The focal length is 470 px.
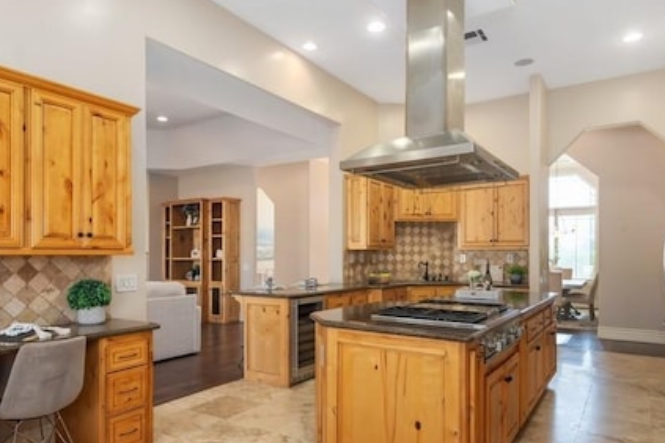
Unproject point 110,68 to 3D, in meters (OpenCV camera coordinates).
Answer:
(-1.54, -1.05, 3.32)

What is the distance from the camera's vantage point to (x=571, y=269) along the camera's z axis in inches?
444

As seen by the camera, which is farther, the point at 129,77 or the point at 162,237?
the point at 162,237

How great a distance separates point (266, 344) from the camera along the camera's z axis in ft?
15.4

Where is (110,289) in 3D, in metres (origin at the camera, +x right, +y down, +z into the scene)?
(-1.53, 0.48, 3.15)

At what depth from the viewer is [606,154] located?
740cm

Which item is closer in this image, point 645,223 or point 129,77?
point 129,77

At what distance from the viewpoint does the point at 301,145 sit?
7.43m

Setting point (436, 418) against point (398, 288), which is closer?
point (436, 418)

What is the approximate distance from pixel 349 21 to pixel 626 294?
5747mm

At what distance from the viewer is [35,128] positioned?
8.63ft

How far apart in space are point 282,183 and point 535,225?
518 cm

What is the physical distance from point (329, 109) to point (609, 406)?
13.7ft

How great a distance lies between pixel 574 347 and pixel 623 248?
184cm

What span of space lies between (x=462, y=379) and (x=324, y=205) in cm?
699

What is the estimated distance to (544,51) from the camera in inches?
205

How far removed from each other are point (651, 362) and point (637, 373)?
0.69 m

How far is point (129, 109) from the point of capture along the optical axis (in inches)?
123

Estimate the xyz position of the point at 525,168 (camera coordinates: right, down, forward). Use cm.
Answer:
(246, -65, 618)

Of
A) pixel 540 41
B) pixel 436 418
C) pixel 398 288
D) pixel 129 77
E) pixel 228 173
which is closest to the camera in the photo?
pixel 436 418

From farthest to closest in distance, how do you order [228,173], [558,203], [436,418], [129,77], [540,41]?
[558,203], [228,173], [540,41], [129,77], [436,418]

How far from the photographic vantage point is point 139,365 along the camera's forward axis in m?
2.84

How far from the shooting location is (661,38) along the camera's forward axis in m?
4.94
